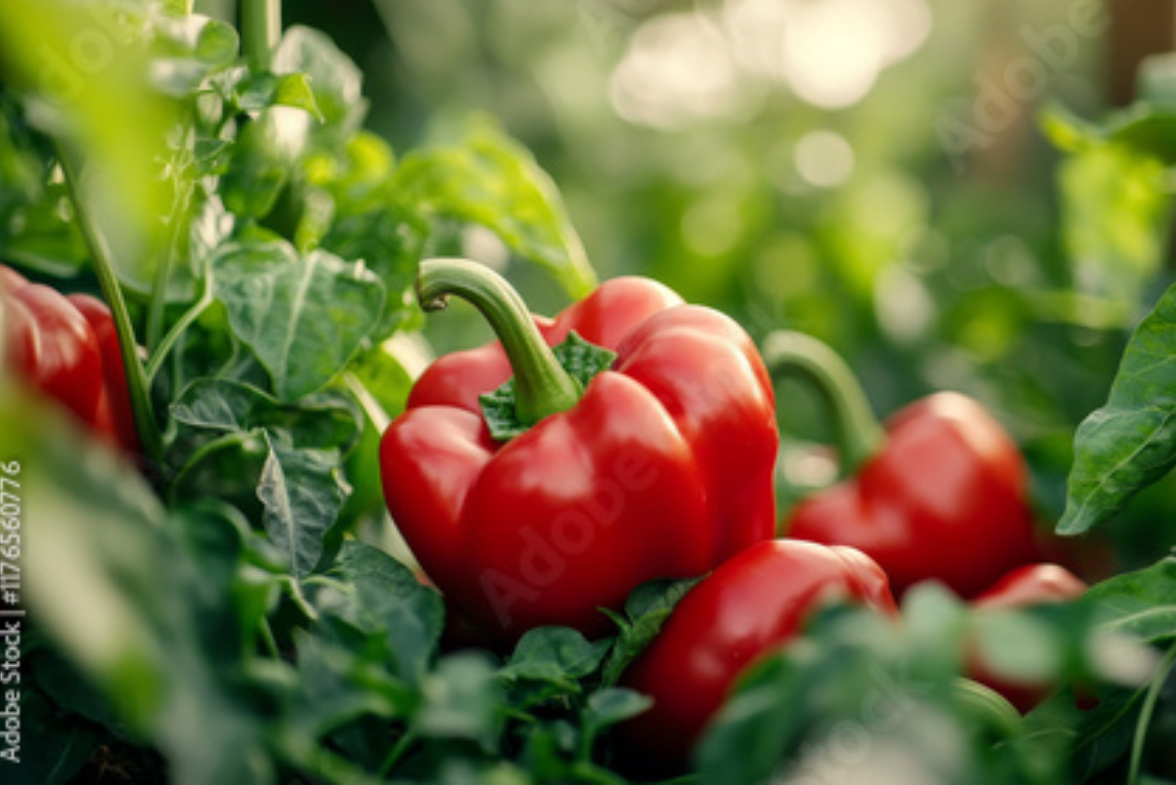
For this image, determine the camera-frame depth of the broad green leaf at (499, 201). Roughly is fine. Approximately 46 centimetres.
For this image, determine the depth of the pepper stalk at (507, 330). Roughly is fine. Approximately 40 centimetres.
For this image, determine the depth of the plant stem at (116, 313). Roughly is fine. Approximately 36 centimetres.
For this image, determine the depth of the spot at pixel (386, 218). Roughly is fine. Approximately 43 centimetres.
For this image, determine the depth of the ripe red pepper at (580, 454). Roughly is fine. Approximately 38 centimetres.
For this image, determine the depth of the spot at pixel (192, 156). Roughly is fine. Approximately 37 centimetres.
